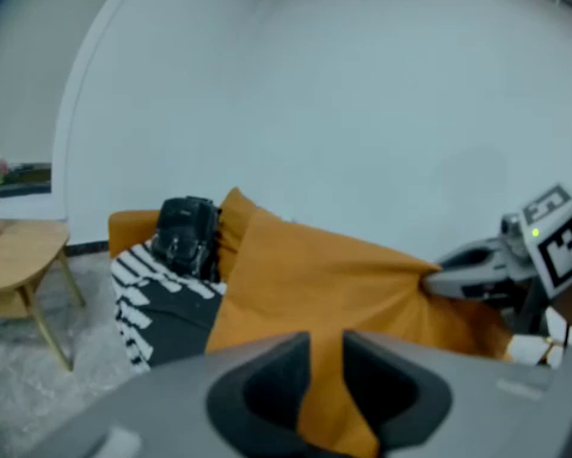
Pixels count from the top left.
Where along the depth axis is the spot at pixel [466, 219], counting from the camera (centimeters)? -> 43.5
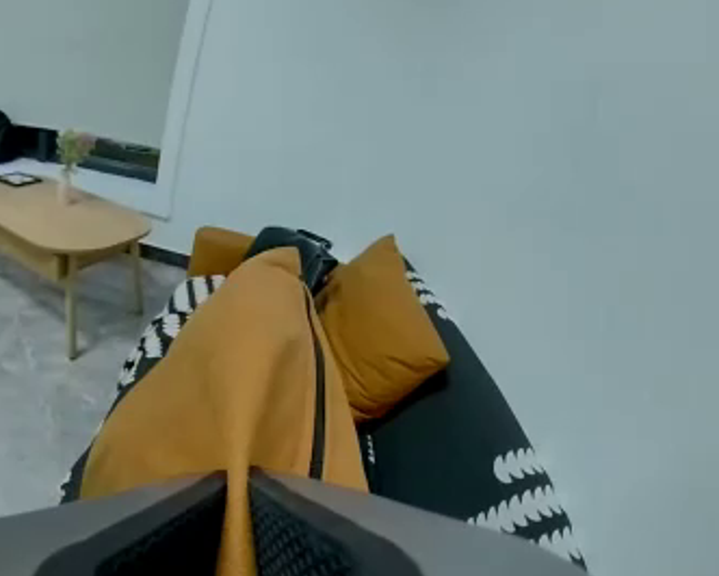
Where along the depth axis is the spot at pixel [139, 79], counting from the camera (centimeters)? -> 128.5
